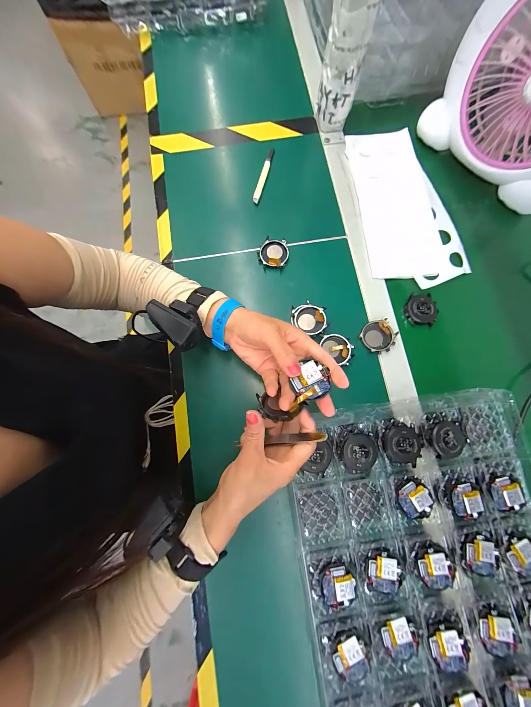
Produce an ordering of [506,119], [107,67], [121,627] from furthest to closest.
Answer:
[107,67] > [506,119] > [121,627]

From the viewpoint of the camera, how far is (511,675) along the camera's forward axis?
0.845 feet

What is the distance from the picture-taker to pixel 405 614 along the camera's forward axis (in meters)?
0.273

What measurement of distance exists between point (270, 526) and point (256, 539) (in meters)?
0.048

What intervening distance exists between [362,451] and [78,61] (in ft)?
6.630

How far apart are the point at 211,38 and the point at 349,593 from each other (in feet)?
3.109

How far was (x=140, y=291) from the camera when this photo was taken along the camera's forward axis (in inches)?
12.38

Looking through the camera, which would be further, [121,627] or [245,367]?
[245,367]

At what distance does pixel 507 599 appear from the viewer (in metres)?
0.277

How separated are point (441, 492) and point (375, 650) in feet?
0.611

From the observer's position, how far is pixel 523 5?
0.287 metres

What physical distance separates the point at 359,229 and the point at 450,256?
147 millimetres

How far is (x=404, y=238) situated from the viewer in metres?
0.394

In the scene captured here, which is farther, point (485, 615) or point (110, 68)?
point (110, 68)

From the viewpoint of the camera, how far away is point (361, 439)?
0.304 metres

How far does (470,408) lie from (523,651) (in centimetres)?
26.4

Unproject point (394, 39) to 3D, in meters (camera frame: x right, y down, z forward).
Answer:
(0.195, -0.475, 0.367)

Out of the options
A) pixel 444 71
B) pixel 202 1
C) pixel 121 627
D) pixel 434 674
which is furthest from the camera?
pixel 202 1

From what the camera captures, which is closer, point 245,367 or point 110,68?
point 245,367

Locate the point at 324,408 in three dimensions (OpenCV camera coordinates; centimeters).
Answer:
(5.9, 5.5, 24.1)

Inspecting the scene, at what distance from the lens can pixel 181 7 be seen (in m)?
0.461

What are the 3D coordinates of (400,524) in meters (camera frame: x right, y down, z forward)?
(0.165, 0.209, 0.295)

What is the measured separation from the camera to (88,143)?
1.350 metres
